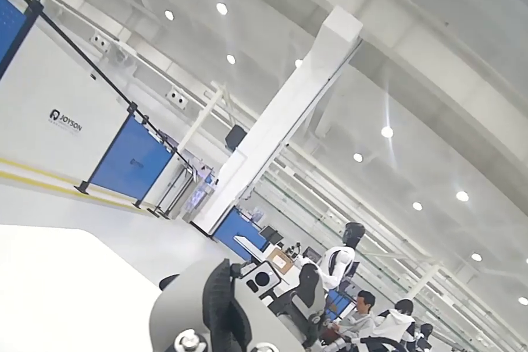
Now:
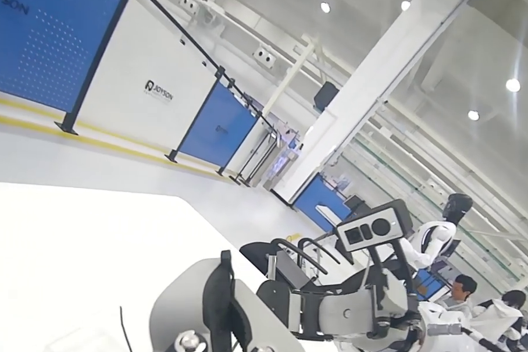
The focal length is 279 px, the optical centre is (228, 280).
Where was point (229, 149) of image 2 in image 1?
[145, 182]
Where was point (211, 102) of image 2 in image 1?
[124, 136]
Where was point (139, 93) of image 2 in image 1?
[43, 121]
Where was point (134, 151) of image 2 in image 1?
[39, 182]
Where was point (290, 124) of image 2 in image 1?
[205, 160]
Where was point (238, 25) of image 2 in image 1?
[150, 67]
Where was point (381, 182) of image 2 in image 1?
[289, 214]
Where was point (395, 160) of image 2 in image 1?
[298, 196]
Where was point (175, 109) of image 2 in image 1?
[84, 140]
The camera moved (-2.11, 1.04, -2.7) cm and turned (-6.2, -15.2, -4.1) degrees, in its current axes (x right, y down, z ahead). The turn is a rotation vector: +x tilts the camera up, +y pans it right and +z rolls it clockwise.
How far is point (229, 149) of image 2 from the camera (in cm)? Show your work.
Match in image 1: (145, 182)
Lens distortion: small
Without the rotation = (145, 182) rotated by (6.2, 15.2, 4.1) degrees = (228, 148)
Shift in x = 228 - 229 = -1 px, too small to triangulate
Depth by eye ≈ 415.0 cm
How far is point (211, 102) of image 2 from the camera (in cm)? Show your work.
Match in image 1: (124, 136)
Lens distortion: small
Without the rotation = (124, 136) rotated by (6.2, 15.2, 4.1) degrees = (210, 100)
Shift in y = 100 - 102 = -2 px, too small to triangulate
Depth by eye ≈ 314.4 cm
